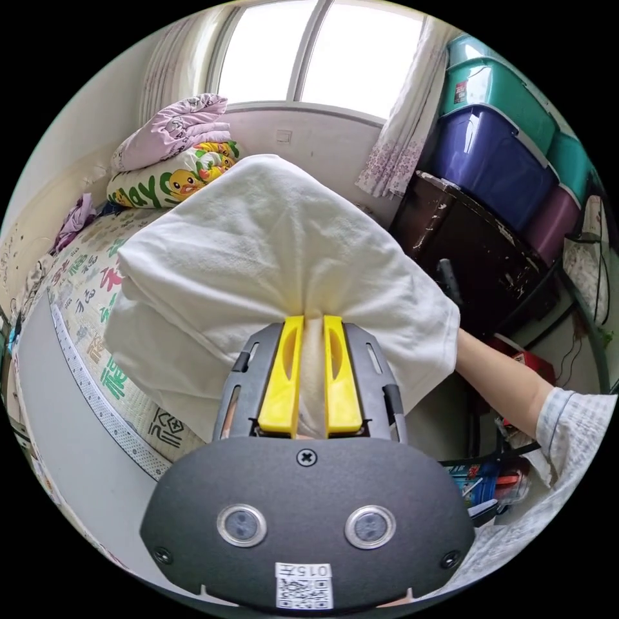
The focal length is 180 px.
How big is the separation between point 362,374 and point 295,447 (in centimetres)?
4.5

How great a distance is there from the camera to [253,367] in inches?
3.25

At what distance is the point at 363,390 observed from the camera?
7.3 cm

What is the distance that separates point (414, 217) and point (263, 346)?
0.84 m

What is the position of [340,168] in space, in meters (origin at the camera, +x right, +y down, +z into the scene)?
(0.172, -0.894, 0.874)

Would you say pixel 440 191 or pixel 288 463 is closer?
pixel 288 463

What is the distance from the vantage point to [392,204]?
3.016 feet

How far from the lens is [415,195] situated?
2.093ft

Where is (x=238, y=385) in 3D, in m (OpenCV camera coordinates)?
(-0.034, 0.031, 0.075)

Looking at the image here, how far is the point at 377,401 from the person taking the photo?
2.69 inches

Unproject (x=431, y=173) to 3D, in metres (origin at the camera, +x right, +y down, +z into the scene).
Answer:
(0.562, -0.674, 0.577)

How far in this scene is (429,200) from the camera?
1.658 feet

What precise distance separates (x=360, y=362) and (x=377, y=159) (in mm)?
1039

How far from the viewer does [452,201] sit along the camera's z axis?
1.284ft

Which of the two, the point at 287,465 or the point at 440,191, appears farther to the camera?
the point at 440,191

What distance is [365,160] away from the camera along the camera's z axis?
788mm

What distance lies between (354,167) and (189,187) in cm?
91.4

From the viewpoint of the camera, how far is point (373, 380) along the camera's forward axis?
0.08 m

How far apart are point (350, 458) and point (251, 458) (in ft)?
0.10

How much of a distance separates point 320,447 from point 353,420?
1.9cm
